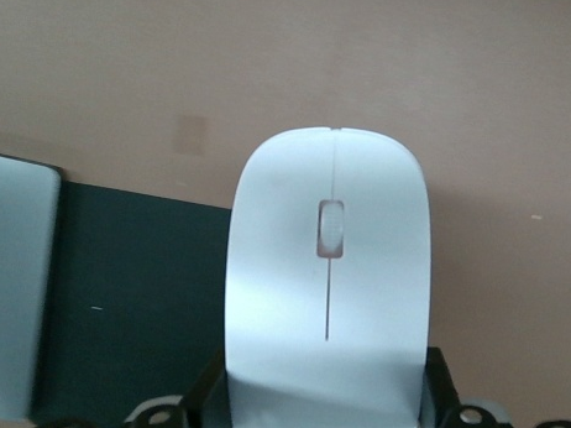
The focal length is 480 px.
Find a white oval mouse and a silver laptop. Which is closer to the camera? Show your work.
White oval mouse: at (326, 296), depth ≈ 13.6 cm
Silver laptop: at (9, 196), depth ≈ 36.4 cm
Depths: 13.6 < 36.4
Closer: white oval mouse
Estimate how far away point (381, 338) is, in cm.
13.8
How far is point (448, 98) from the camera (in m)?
0.348
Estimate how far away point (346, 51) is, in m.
0.349
